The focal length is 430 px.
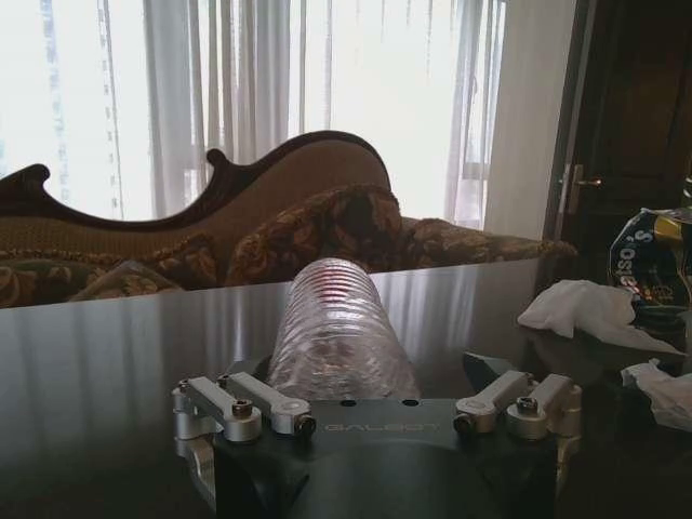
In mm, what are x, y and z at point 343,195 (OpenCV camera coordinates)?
(-12, -260, 1574)

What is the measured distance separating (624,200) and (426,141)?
118.5 centimetres

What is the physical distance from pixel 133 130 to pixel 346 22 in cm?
128.5

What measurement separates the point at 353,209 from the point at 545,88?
4.184 feet

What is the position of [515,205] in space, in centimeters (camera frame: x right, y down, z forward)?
(91.5, -32.4, 230.5)

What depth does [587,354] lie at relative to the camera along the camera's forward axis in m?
0.314

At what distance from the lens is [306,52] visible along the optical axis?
226.1cm

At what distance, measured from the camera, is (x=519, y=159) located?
2.261 meters

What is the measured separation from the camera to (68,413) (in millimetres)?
204

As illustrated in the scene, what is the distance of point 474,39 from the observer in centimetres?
279.4

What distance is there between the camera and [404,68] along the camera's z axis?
2.572 metres

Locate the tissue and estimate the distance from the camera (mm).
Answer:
(573,307), 344 mm

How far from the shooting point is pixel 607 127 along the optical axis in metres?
1.997

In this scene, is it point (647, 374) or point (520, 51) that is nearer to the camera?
point (647, 374)

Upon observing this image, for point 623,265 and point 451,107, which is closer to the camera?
point 623,265

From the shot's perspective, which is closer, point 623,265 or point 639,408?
point 639,408

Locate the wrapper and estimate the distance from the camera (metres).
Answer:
[653,260], 0.403 metres

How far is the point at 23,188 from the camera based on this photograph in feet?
4.261

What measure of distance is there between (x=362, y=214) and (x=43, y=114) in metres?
1.376
